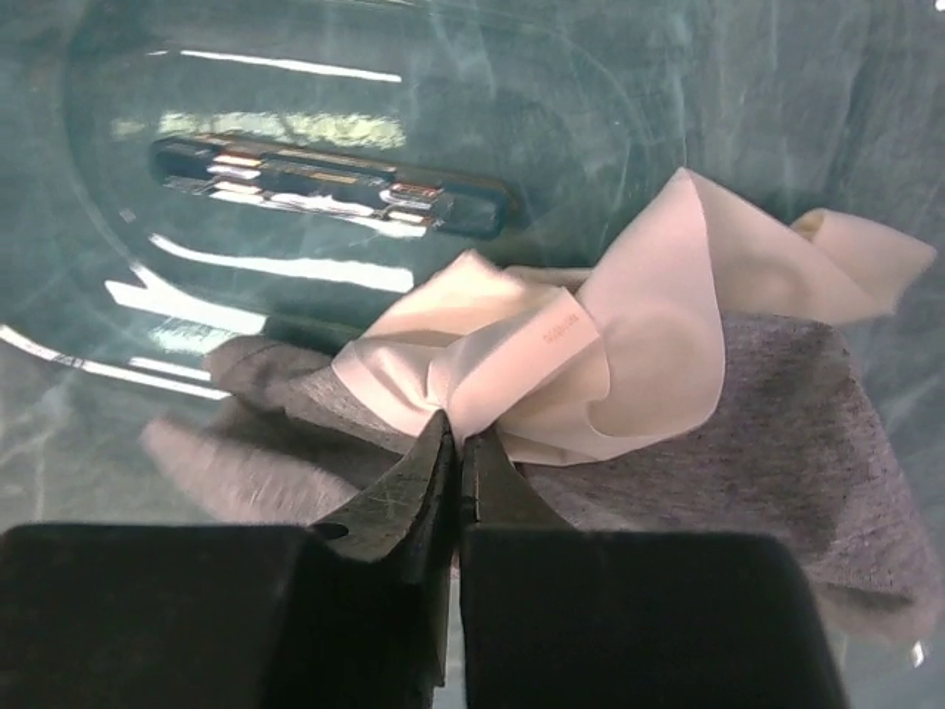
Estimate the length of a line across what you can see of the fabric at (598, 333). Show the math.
Actual size: about 14.3 cm
Opposite edges: (381, 418), (879, 224)
Size in the image = sqrt((879 - 381)^2 + (418 - 224)^2) = 534 px
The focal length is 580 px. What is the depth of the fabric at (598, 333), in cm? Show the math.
Depth = focal length * actual size / size in the image = 580 * 14.3 / 534 = 15.5 cm
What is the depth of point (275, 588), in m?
0.03
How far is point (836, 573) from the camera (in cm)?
15.4
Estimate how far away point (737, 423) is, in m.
0.16
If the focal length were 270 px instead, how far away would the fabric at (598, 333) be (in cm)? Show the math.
Depth = focal length * actual size / size in the image = 270 * 14.3 / 534 = 7.2 cm
